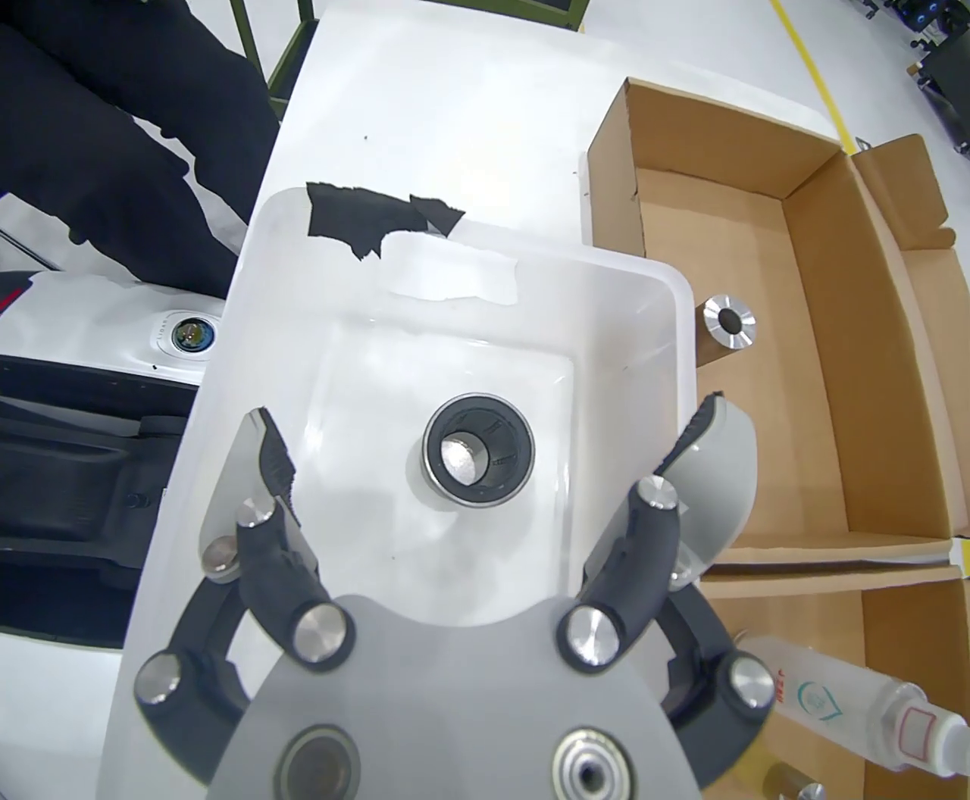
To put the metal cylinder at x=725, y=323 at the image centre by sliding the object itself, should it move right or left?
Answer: Left
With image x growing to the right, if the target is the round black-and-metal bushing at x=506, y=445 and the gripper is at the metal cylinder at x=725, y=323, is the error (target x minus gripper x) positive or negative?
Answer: Negative
